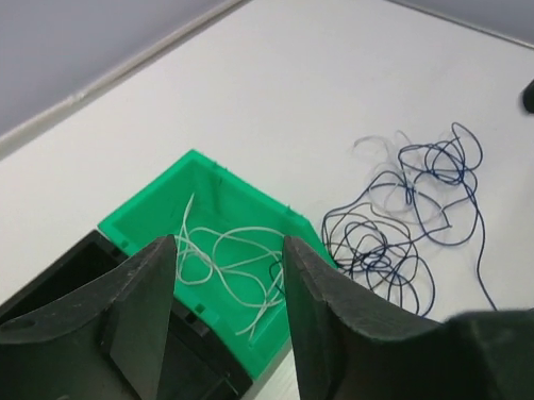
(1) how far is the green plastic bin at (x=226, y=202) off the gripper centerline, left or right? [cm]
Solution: 1.2 cm left
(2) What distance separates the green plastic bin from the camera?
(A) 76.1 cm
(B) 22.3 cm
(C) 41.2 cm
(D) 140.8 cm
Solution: C
